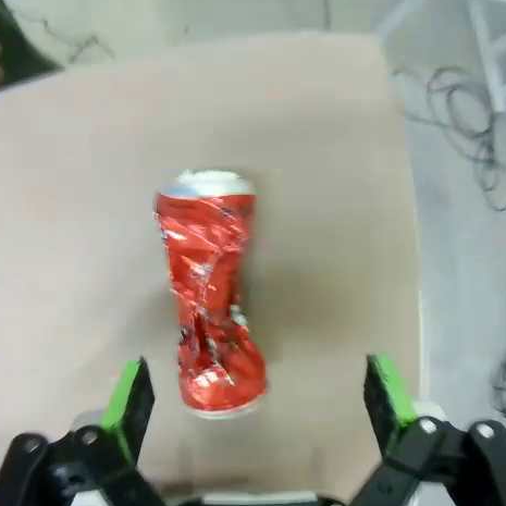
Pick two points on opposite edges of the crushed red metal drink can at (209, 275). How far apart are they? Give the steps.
True span ≈ 12.6 cm
Opposite edges: (203, 170), (218, 416)
Span in pixels = sqrt((218 - 203)^2 + (416 - 170)^2) = 246 px
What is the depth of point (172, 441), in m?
0.247
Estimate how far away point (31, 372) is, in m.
0.235
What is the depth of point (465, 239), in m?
1.171
